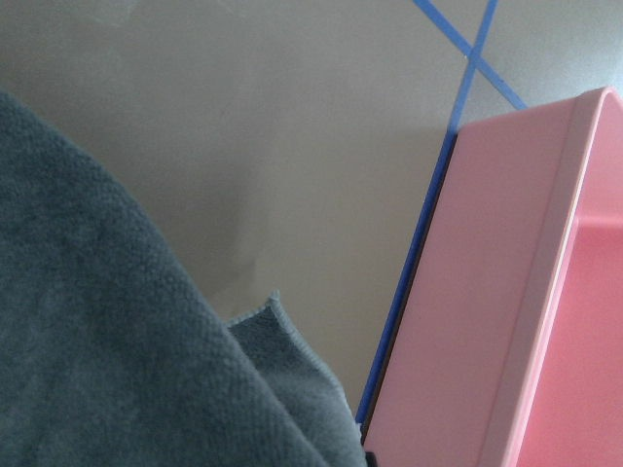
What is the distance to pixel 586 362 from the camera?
0.43 metres

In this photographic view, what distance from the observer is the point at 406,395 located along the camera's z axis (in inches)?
11.73

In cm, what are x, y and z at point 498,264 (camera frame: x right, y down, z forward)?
(11.6, 2.0, 28.0)

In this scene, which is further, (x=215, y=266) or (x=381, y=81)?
(x=381, y=81)

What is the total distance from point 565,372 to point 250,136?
1.298ft

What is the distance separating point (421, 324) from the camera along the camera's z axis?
310 millimetres

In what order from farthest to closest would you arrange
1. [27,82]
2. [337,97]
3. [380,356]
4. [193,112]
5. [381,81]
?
1. [380,356]
2. [381,81]
3. [337,97]
4. [193,112]
5. [27,82]

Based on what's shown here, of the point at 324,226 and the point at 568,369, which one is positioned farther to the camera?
the point at 568,369

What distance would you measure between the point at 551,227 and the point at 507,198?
0.129 ft

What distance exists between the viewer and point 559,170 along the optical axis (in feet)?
0.88

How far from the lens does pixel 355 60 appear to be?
0.929 ft

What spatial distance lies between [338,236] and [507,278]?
4.14 inches

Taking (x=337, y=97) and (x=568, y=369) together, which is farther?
(x=568, y=369)

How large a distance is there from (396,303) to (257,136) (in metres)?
0.16

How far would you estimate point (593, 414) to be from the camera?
417mm

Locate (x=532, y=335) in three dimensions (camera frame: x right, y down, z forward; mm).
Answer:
(119, 56, 244)

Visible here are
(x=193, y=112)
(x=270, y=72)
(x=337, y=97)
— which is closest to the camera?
(x=193, y=112)

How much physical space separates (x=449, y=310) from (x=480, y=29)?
0.22 metres

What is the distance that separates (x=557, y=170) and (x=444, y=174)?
0.09 m

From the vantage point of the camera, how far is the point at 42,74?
18.7 centimetres

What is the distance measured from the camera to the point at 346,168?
0.29 meters

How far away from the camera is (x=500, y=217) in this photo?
0.29m

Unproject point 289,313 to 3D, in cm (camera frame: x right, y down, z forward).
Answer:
(-1.4, 4.9, 27.0)
